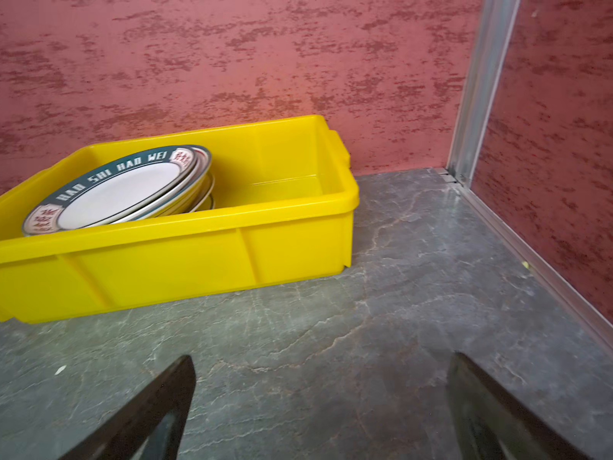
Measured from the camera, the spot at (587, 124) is 262 mm away.
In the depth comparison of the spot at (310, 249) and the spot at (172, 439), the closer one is the spot at (172, 439).
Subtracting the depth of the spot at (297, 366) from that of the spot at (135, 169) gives 147 mm.
